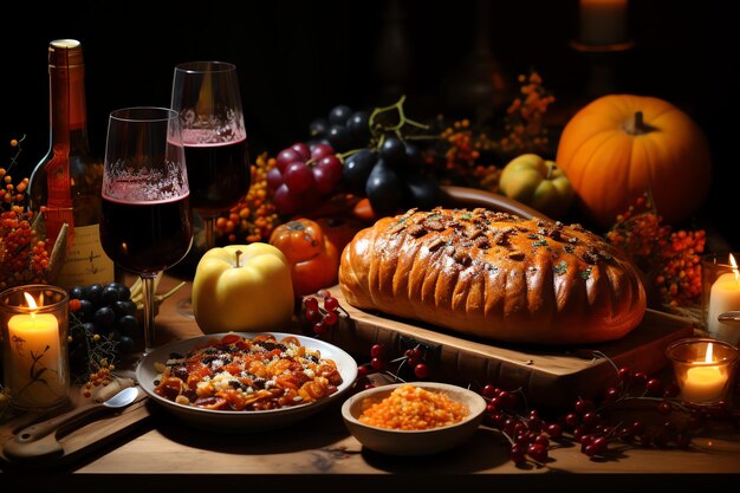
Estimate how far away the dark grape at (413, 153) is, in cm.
261.1
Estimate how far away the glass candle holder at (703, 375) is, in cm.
195.4
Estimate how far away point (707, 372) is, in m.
1.951
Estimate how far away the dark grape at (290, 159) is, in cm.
266.2
